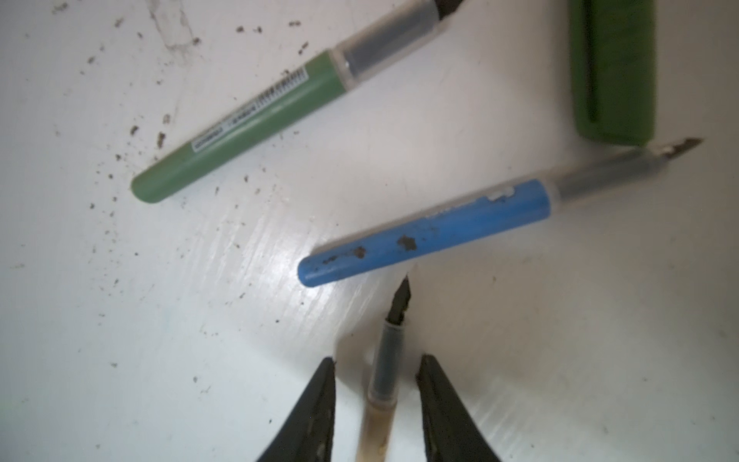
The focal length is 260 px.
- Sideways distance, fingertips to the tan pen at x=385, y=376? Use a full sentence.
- The lateral shift required before the jaws line up with the tan pen at x=385, y=376 is 0.003 m right.
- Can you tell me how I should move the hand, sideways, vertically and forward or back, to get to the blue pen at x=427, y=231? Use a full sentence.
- Expressed in the hand's own frame, the displacement to the blue pen at x=427, y=231 is 0.016 m right, 0.051 m up and 0.007 m forward.
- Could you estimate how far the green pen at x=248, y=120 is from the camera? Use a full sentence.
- The green pen at x=248, y=120 sits 0.078 m from the camera.
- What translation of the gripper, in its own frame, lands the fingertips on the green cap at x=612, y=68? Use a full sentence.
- The hand-frame displacement from the fingertips to the green cap at x=612, y=68 is 0.062 m right, 0.091 m up and 0.015 m forward.
